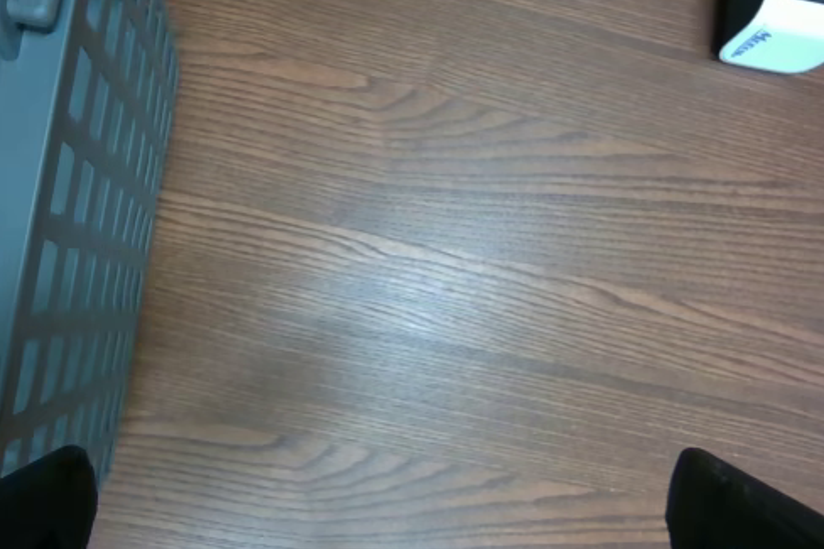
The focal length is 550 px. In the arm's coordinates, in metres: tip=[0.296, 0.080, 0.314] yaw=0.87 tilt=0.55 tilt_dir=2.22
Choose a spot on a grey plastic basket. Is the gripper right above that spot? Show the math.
Grey plastic basket: at (2, 115)
Where the gripper would land: (317, 361)
Error right in the picture: about -0.101 m
Error up in the picture: about 0.087 m
Picture right, in the arm's axes = (cos(yaw), sin(yaw)) = (cos(0.87), sin(0.87)) = (0.645, 0.764)
Picture up, in the arm's axes = (-sin(yaw), cos(yaw)) = (-0.764, 0.645)
Move = error right * picture right + error up * picture up = -0.101 * (0.645, 0.764) + 0.087 * (-0.764, 0.645) = (-0.132, -0.021) m
New position = tip + move = (0.296, 0.080) + (-0.132, -0.021) = (0.164, 0.059) m
Distance to move = sqrt((-0.132)^2 + (-0.021)^2) = 0.134 m
Lined up (within 0.02 m)? 0.134 >= 0.02, so no
